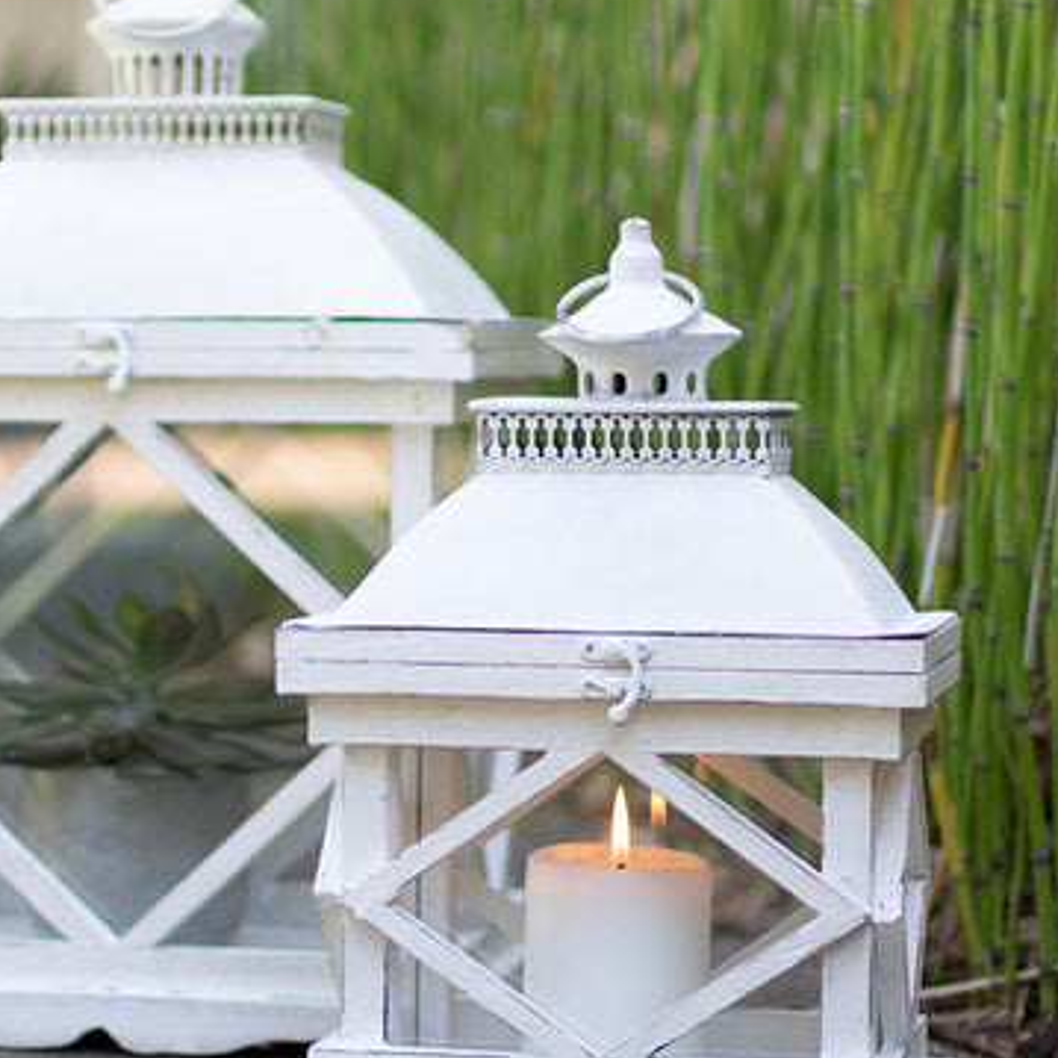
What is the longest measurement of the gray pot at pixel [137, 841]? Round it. ~0.1 m
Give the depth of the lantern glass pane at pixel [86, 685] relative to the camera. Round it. ~1.9 m
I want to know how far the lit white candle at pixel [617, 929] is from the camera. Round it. ~1.6 m
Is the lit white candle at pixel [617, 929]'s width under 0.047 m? no
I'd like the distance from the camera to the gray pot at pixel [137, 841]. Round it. ~1.9 m
